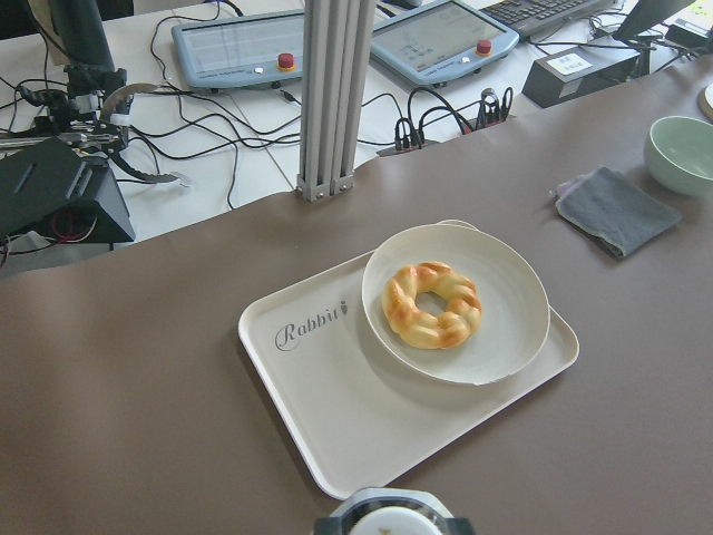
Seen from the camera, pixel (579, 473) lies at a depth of 0.471 metres.
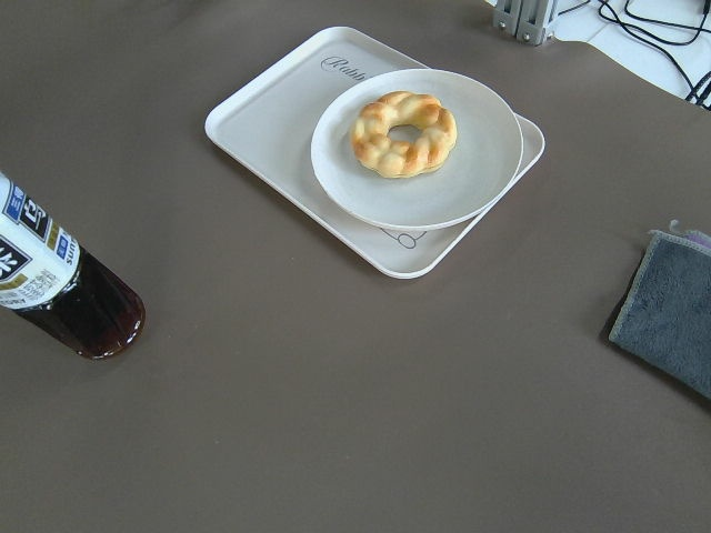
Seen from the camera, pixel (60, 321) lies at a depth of 0.360 metres.
